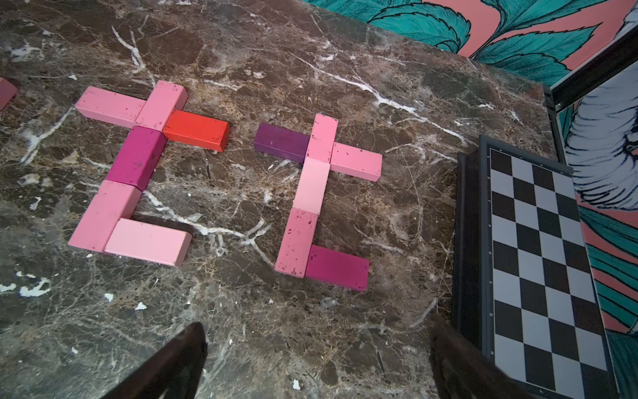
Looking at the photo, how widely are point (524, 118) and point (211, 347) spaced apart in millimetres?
510

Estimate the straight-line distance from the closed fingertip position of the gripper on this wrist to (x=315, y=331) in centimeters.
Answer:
12.9

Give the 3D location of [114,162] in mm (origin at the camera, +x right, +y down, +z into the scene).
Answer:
(-196, -38, 217)

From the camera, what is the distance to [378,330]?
0.717ft

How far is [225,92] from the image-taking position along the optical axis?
28.2 cm

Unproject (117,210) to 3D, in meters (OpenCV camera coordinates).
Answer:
(-0.181, 0.005, 0.204)

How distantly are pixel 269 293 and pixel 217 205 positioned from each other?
0.099 metres

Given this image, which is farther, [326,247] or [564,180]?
[564,180]

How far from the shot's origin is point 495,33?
1.238ft

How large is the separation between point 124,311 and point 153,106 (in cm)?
19.2

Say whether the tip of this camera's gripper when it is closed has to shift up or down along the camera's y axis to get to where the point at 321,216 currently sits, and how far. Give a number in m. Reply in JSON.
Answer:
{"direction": "up", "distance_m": 0.039}

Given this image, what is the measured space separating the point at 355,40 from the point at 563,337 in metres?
0.419

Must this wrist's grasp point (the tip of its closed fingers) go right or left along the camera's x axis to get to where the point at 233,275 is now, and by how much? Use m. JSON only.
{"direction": "left", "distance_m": 0.080}

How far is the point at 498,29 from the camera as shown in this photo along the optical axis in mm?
372

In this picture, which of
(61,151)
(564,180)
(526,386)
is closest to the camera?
(526,386)

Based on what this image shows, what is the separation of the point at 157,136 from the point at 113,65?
0.410 ft

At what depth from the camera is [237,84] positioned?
0.946ft

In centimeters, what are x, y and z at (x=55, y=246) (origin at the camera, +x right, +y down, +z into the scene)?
(-23.3, 3.5, 19.9)

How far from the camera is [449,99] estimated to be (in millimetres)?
341

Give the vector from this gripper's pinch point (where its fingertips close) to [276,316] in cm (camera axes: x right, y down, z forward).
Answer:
(-3.7, 4.6, 11.3)

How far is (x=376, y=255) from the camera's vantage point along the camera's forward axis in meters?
0.243

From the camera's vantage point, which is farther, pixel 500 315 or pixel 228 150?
pixel 228 150

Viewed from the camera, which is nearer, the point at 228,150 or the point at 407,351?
the point at 407,351

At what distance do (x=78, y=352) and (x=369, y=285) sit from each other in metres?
0.253

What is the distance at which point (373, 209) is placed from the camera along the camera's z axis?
261mm

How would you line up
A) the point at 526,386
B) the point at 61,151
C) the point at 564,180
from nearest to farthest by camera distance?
the point at 526,386, the point at 61,151, the point at 564,180

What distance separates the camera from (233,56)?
0.303m
